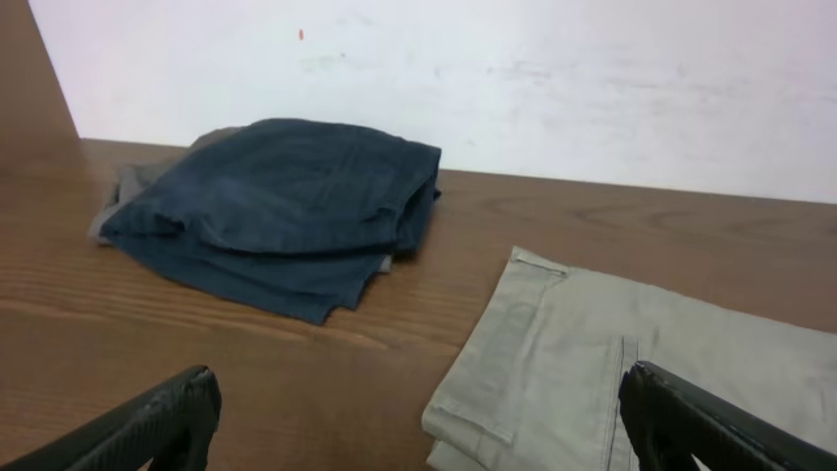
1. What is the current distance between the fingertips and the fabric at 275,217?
0.326m
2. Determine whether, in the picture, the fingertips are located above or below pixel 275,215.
below
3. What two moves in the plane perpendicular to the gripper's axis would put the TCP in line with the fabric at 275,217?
left by 0.134m, down by 0.084m
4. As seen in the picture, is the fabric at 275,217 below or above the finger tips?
above
